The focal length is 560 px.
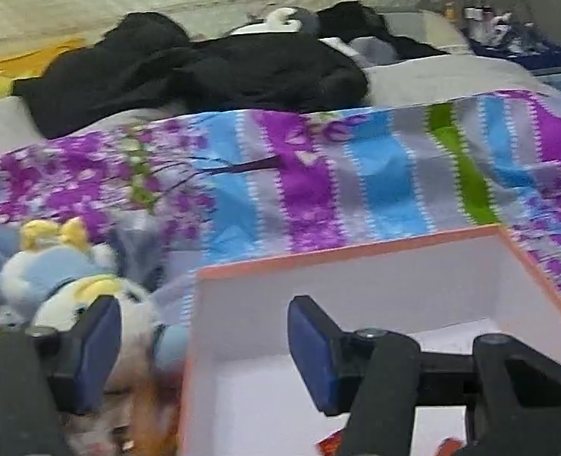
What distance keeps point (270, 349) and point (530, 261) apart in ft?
0.901

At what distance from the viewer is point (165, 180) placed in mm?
763

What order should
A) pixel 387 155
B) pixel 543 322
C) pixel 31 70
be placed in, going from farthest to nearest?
pixel 31 70, pixel 387 155, pixel 543 322

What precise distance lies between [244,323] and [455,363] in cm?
47.8

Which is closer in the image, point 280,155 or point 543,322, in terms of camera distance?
point 543,322

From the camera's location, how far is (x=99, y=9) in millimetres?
1822

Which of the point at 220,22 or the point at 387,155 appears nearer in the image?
the point at 387,155

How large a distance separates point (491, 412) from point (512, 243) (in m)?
0.485

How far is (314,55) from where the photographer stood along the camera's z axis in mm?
1056

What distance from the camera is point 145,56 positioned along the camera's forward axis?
41.79 inches

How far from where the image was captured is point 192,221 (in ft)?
2.490

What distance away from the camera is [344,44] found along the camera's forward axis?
137.2cm

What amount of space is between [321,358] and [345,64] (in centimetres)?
100.3

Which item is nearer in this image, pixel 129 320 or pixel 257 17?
pixel 129 320

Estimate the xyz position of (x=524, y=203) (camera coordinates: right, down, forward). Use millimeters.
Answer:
(359, -28, 769)

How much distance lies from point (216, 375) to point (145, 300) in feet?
0.349

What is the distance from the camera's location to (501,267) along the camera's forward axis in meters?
0.545

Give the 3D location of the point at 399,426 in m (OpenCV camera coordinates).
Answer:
(0.016, 0.026, 0.070)

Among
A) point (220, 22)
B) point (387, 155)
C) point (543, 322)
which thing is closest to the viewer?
point (543, 322)

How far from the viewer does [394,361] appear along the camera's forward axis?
89mm

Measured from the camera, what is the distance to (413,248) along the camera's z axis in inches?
21.38

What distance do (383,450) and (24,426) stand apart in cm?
4.5

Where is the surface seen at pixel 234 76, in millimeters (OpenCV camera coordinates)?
(-80, -272, 983)
